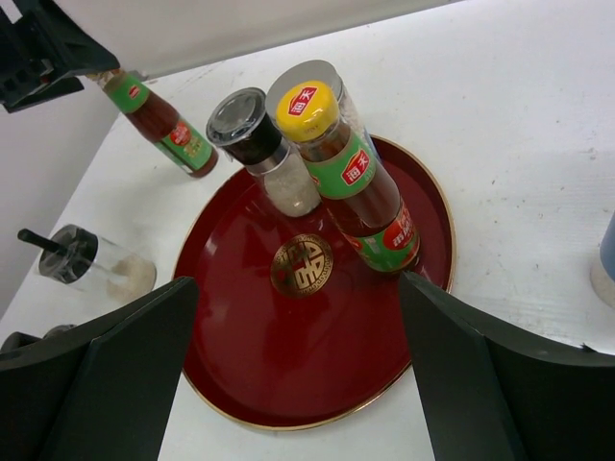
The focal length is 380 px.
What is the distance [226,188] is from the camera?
45.7cm

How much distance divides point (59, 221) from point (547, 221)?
726 millimetres

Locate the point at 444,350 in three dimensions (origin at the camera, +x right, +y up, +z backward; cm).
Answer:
(3.5, -3.0, -9.8)

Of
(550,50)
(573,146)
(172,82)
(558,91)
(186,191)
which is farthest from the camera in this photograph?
(172,82)

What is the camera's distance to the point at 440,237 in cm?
32.7

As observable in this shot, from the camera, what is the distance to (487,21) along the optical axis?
428mm

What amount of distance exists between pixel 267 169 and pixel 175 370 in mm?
247

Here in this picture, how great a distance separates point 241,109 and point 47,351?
27.4cm

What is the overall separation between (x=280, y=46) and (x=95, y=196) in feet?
1.30

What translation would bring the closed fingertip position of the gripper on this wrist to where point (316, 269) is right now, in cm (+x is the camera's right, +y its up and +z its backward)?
(1.2, -1.6, -22.3)

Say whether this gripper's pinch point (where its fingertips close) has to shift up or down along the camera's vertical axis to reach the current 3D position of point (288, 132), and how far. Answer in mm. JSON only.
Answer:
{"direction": "up", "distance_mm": 72}

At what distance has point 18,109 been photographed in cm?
36.7

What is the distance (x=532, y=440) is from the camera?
63 millimetres

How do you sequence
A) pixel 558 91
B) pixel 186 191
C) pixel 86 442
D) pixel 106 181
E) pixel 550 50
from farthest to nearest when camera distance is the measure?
pixel 106 181, pixel 186 191, pixel 550 50, pixel 558 91, pixel 86 442

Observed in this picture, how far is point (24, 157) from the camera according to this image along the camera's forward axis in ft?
2.20

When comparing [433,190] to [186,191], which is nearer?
[433,190]

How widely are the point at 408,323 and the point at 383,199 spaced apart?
0.13 metres

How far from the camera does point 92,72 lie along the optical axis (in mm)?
358

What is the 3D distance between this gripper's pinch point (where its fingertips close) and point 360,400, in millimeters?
179

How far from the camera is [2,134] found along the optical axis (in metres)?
0.64

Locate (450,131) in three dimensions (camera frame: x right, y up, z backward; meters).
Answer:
(0.143, 0.104, -0.382)

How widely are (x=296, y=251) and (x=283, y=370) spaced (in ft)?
0.39

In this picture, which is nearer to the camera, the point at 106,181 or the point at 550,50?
the point at 550,50

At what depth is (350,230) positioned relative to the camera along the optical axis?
0.877 ft

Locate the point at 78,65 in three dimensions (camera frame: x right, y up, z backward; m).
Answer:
(-0.205, 0.149, -0.332)

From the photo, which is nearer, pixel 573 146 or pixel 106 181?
pixel 573 146

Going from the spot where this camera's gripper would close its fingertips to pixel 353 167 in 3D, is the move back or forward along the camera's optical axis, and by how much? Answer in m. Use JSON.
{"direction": "forward", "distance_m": 0.070}
